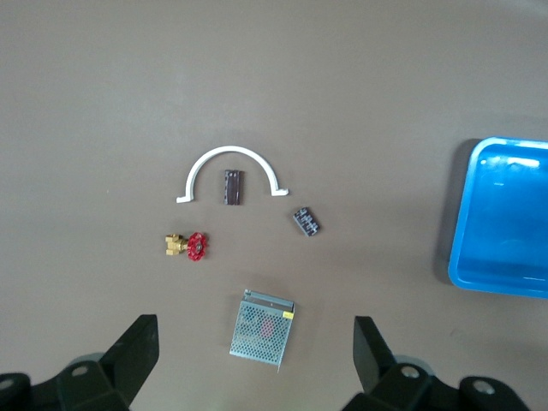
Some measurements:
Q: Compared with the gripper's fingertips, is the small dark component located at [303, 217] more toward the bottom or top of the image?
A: Top
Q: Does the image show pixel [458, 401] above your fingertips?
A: No
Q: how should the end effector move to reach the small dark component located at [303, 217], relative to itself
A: Right 6 centimetres / up 1 centimetre / forward 42 centimetres
